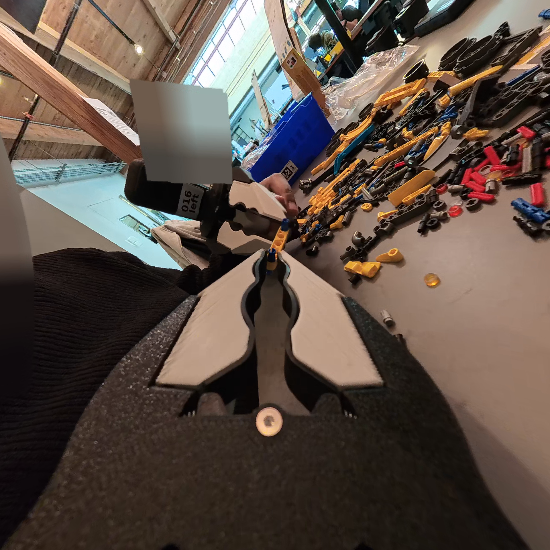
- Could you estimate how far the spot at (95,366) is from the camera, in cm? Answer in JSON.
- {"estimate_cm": 21}
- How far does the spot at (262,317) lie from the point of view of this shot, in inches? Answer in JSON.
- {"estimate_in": 11}
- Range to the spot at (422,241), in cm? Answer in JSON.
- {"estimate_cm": 17}
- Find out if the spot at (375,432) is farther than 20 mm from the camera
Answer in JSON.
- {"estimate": true}
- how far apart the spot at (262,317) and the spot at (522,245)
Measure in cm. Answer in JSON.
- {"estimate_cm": 23}
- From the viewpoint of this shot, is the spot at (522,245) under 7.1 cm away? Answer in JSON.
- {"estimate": false}
